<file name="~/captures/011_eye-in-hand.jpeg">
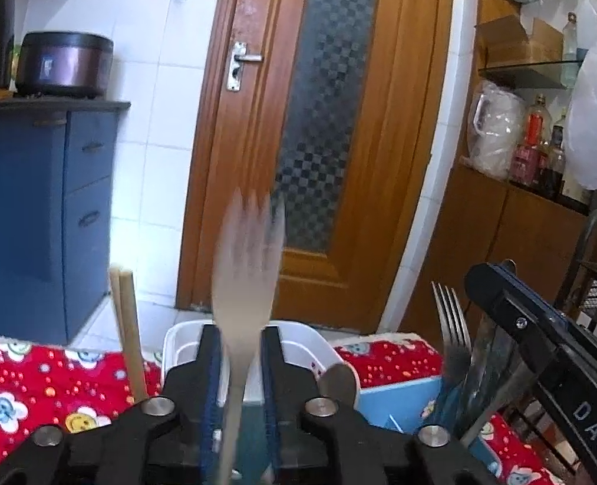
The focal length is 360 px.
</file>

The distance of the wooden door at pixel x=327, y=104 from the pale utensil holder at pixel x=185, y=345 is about 1.145 metres.
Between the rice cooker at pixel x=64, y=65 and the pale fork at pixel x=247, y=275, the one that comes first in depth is the pale fork.
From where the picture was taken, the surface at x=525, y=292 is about 0.137 metres away.
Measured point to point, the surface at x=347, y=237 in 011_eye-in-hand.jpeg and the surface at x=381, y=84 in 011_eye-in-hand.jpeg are 0.590 metres apart.
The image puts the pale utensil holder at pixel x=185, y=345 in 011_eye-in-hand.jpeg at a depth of 0.263 metres.
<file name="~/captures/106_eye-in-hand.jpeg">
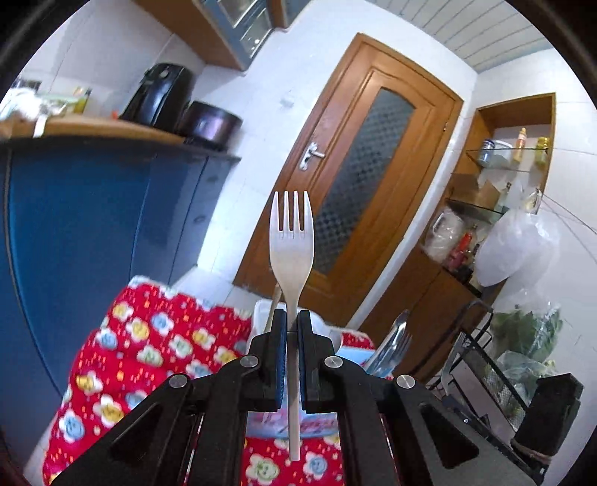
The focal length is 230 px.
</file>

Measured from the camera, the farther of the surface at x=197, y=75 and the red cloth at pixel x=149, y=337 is the surface at x=197, y=75.
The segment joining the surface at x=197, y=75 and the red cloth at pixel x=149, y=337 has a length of 1.543 metres.
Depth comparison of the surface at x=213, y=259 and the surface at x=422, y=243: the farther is the surface at x=213, y=259.
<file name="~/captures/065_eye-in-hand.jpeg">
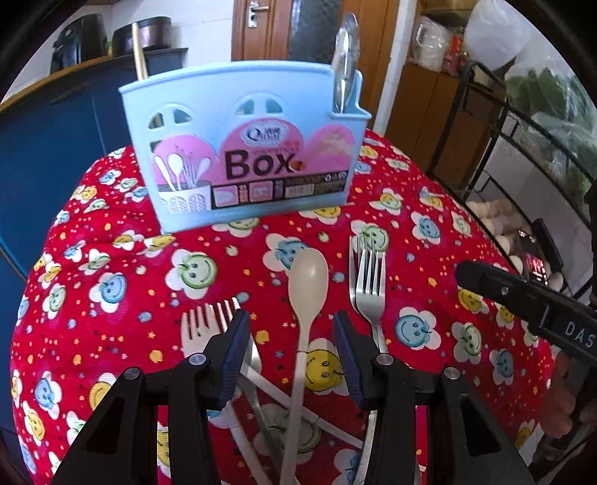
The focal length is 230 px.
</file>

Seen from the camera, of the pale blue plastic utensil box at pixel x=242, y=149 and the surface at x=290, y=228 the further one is the surface at x=290, y=228.
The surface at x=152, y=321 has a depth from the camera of 0.134 metres.
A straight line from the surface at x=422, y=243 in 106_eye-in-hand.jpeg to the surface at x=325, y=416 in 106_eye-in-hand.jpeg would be 1.265 metres long.
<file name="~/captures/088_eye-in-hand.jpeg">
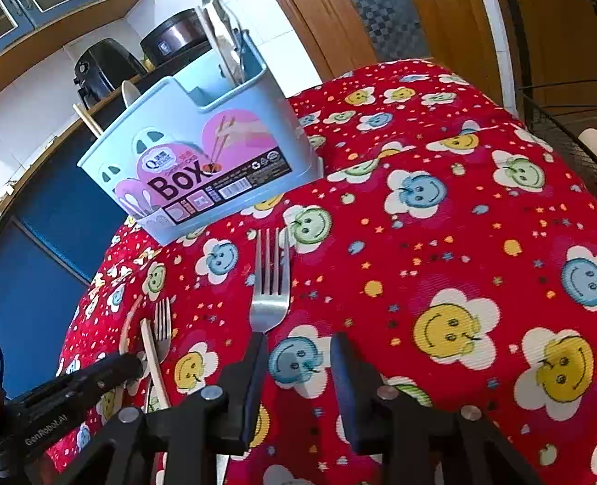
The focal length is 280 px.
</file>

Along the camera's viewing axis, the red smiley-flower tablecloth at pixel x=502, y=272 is 0.103 metres out.
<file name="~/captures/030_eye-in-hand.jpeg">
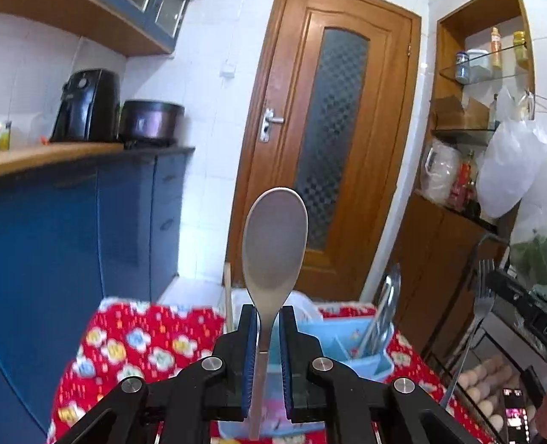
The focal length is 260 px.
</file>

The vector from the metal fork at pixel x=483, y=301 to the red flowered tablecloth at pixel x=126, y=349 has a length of 0.459 metres.
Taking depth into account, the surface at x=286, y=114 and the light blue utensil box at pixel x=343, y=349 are 1.252 metres apart.
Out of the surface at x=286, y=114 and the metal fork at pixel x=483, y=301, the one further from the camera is the surface at x=286, y=114.
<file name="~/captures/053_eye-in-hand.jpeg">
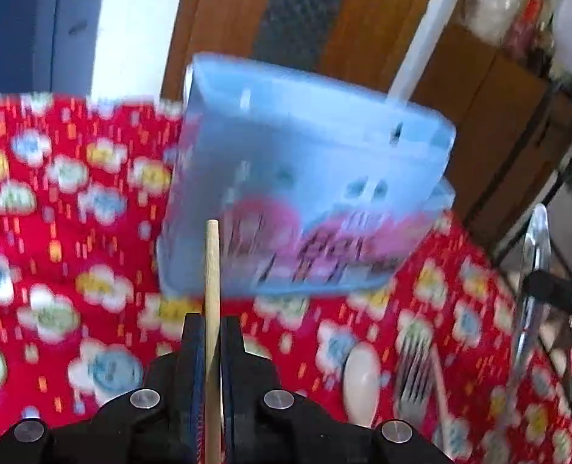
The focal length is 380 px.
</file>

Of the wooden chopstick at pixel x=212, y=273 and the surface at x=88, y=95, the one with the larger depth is the surface at x=88, y=95.
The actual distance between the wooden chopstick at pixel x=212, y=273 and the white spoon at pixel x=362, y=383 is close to 0.151 metres.
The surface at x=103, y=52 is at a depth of 1.202 metres.
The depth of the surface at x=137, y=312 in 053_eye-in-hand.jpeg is 0.212 metres.
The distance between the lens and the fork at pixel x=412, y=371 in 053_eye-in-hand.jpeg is 0.255 metres.
